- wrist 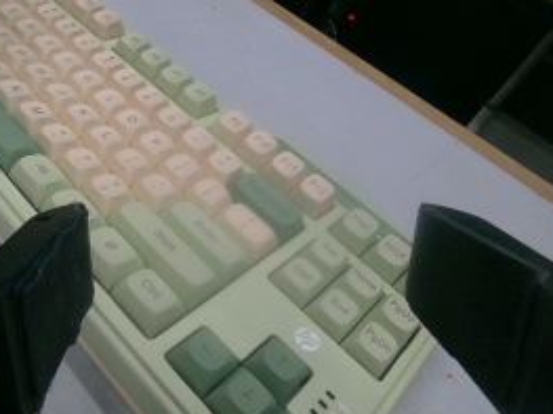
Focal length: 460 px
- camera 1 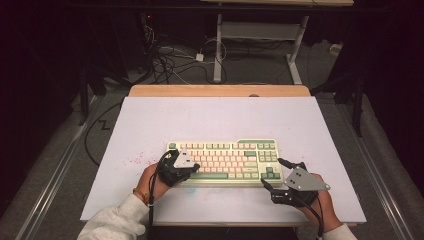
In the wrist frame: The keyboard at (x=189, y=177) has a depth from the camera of 20.6 cm.
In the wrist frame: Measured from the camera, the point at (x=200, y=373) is 14.4 cm away.
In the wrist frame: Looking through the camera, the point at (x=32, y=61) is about 22.6 cm away.
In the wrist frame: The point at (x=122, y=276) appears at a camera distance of 15.8 cm.
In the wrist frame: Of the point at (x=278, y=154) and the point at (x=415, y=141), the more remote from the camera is the point at (x=415, y=141).
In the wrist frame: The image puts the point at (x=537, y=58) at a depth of 147.8 cm.
